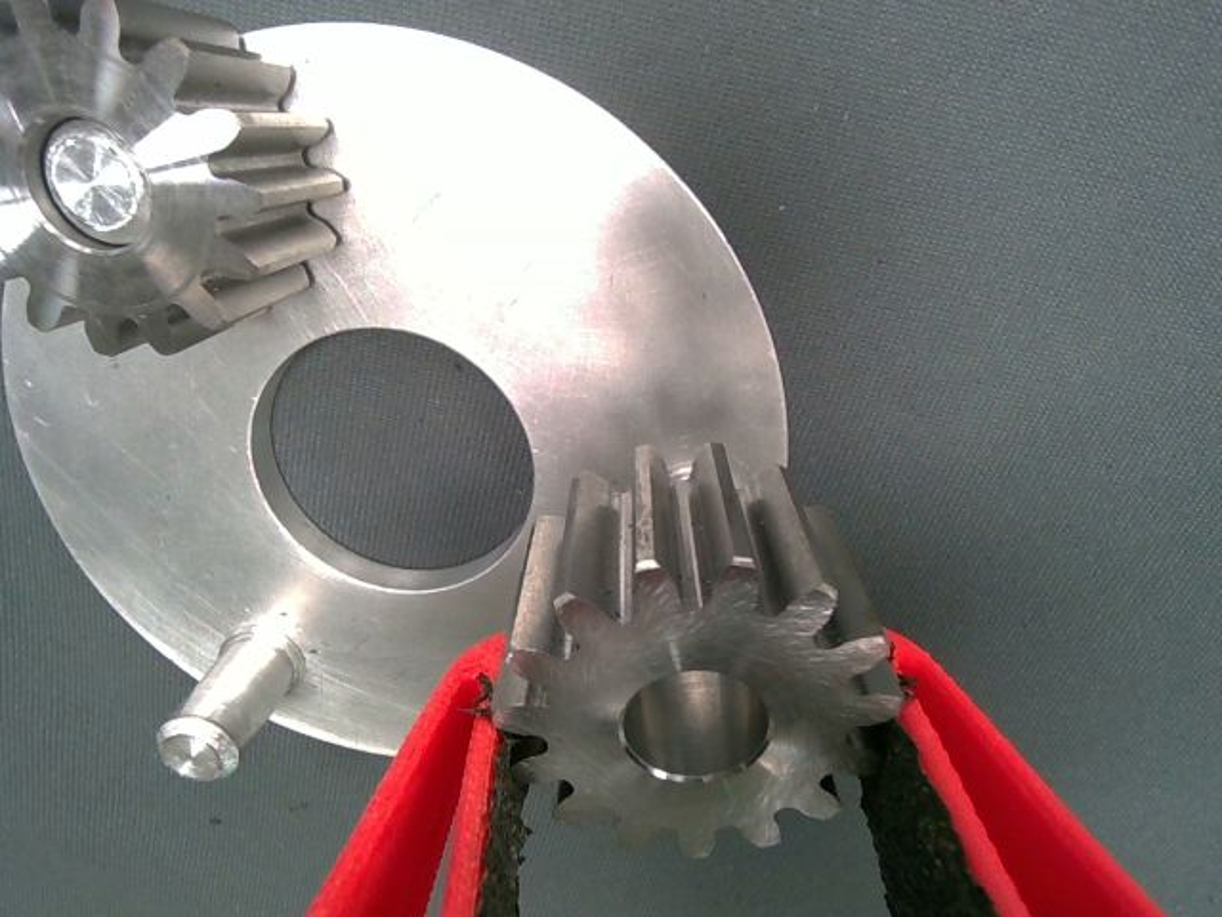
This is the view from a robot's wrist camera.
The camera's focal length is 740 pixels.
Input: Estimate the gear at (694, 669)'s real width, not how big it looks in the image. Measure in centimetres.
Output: Approx. 3.9 centimetres.
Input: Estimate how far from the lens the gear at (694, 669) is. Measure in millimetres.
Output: Approx. 73 millimetres.
